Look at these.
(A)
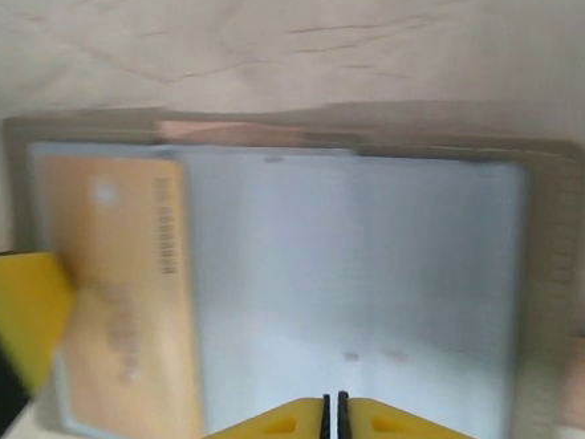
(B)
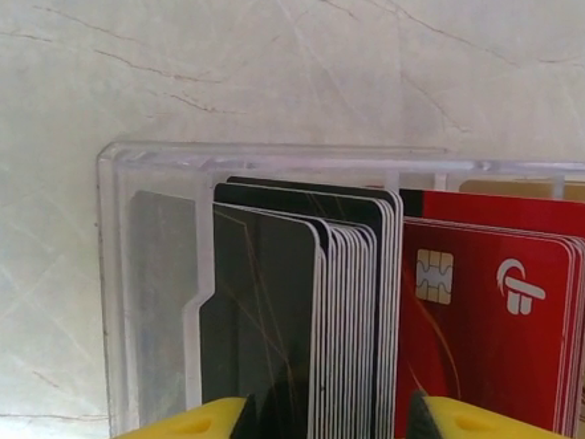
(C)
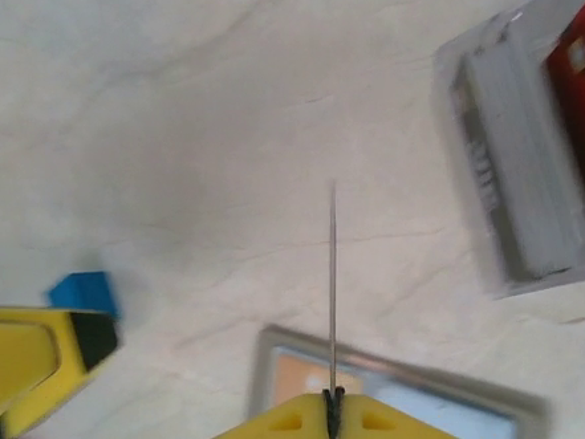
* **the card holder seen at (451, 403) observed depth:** 24.2cm
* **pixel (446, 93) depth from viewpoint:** 25.3cm
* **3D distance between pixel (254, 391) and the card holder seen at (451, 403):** 12.2cm
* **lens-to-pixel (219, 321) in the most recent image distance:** 32.9cm
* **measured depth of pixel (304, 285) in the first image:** 12.7cm
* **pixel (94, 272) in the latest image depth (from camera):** 38.2cm
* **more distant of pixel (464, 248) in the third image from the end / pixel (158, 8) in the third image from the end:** Pixel (158, 8) in the third image from the end
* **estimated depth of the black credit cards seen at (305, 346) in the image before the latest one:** 8.5cm
